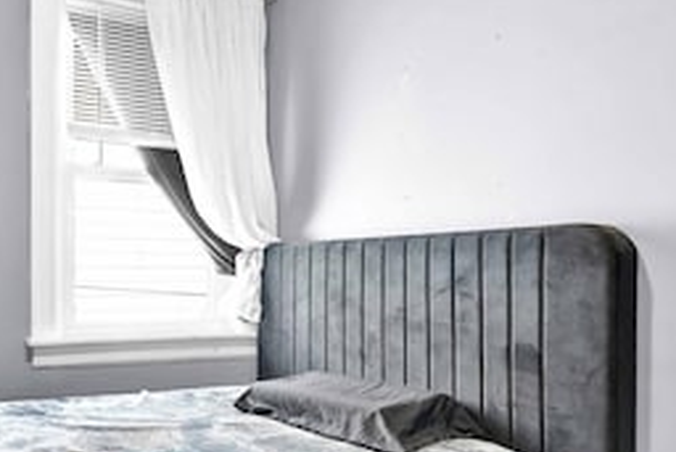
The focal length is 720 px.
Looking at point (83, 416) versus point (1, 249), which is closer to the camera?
point (83, 416)

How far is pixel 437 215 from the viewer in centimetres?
263

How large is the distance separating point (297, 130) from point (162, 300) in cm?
97

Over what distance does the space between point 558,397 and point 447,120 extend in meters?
1.05

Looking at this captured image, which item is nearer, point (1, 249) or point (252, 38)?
point (1, 249)

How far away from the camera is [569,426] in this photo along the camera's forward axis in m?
1.98

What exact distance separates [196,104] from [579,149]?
1.61 metres

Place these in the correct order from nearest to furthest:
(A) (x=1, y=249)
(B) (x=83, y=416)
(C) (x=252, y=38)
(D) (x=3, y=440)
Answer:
1. (D) (x=3, y=440)
2. (B) (x=83, y=416)
3. (A) (x=1, y=249)
4. (C) (x=252, y=38)

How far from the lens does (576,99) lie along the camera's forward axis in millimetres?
2236

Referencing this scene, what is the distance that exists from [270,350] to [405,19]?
56.7 inches

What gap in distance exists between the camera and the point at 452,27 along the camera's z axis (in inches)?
104

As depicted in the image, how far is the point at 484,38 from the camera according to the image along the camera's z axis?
99.2 inches

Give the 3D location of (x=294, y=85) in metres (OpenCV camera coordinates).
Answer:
(-0.22, -0.62, 3.32)

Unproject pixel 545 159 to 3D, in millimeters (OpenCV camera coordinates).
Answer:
(601, -186, 2306)

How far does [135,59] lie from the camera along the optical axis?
3.09 metres

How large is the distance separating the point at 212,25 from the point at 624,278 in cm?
204

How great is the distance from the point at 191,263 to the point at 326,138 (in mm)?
814

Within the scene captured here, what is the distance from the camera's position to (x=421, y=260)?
2.43 m

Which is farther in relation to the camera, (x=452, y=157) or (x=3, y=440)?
(x=452, y=157)

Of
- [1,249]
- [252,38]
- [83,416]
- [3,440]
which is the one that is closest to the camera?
[3,440]

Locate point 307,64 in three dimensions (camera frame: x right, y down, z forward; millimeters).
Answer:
(-159, -696, 3256)

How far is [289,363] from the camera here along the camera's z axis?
2.99 meters

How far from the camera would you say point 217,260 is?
3247 millimetres
